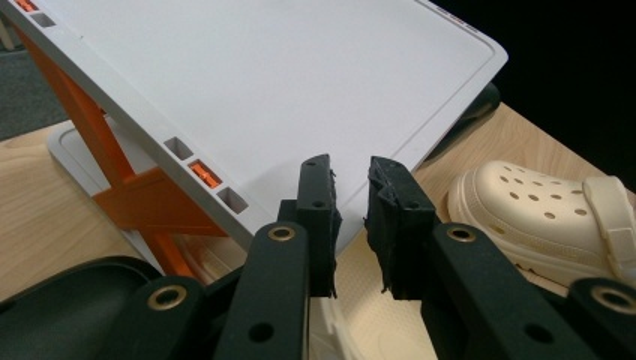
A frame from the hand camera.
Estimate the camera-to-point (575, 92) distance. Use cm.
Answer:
73.4 cm
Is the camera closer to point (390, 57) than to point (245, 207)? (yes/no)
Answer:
no
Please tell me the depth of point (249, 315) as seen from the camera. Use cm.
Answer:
5.1 cm
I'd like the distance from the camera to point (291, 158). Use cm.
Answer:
11.1 cm
